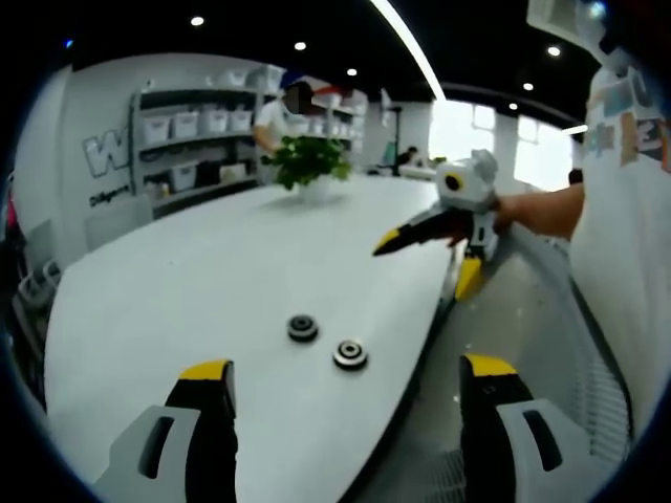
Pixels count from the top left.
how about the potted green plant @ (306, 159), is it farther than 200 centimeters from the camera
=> no
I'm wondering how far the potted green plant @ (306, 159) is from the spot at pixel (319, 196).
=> 17.0 centimeters
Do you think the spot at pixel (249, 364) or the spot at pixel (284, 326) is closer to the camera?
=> the spot at pixel (249, 364)
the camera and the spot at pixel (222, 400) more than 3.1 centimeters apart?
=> yes
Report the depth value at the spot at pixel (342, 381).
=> 23.5 centimeters
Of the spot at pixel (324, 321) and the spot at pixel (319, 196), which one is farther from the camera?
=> the spot at pixel (319, 196)
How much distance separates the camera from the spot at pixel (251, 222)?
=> 71.5 centimeters
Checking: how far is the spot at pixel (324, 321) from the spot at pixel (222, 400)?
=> 26.6 centimeters
